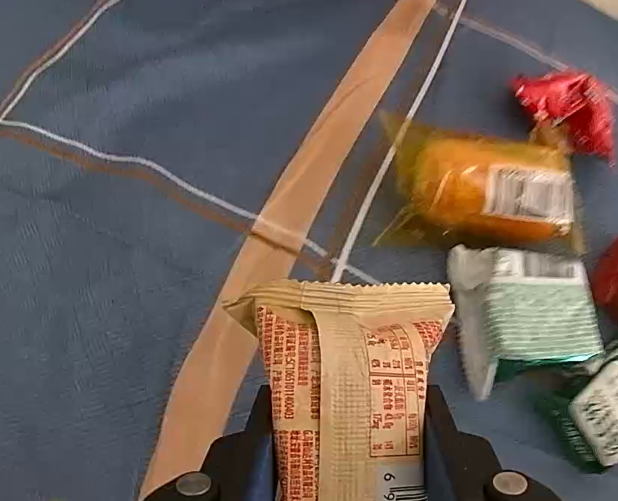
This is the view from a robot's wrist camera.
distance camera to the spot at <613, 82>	0.294 m.
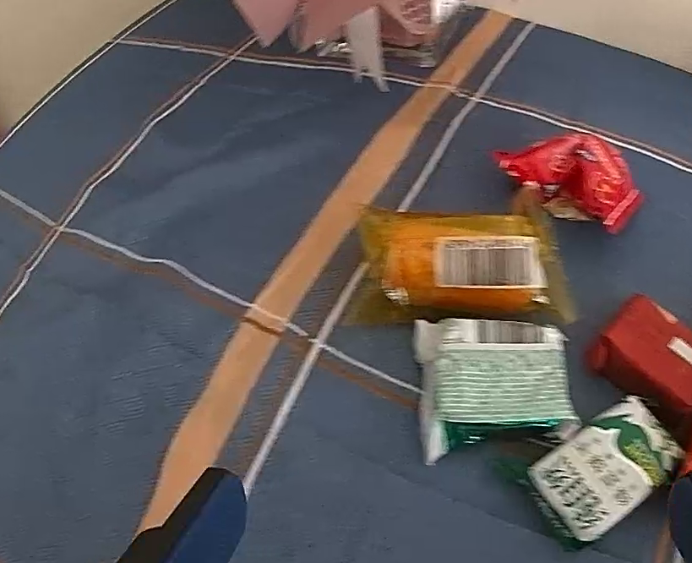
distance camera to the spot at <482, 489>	0.210 m.
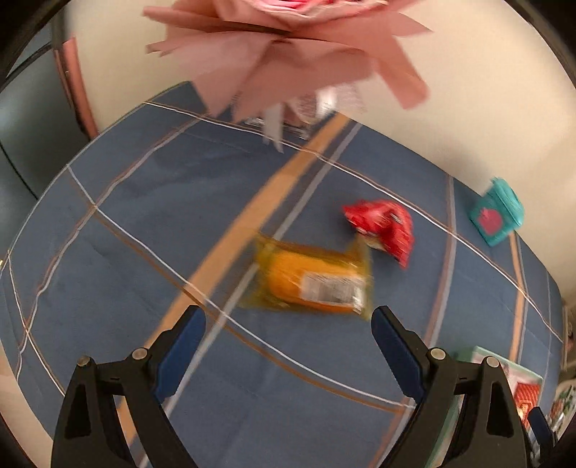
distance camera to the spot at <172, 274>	0.185 m.
